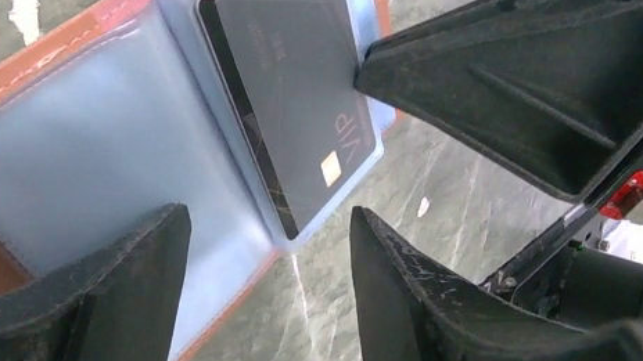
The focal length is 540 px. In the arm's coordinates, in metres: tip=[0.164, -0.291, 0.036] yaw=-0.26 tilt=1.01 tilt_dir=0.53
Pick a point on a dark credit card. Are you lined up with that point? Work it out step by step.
Dark credit card: pixel (276, 21)
Going straight down, the gripper lands at: (232, 205)
Error right in the picture ≈ 0.008 m
Error up in the picture ≈ 0.054 m
Picture right, in the arm's axes = (cos(yaw), sin(yaw)) = (cos(-0.26), sin(-0.26)) = (0.966, -0.257)
Picture up, in the arm's axes = (-sin(yaw), cos(yaw)) = (0.257, 0.966)
Move = error right · picture right + error up · picture up = 0.008 · (0.966, -0.257) + 0.054 · (0.257, 0.966) = (0.022, 0.050) m
Goal = tip + move = (0.164, -0.291) + (0.022, 0.050) = (0.186, -0.241) m
Distance to move = √(0.022² + 0.050²) = 0.055 m
Lined up (within 0.02 m)? 0.055 ≥ 0.02, so no
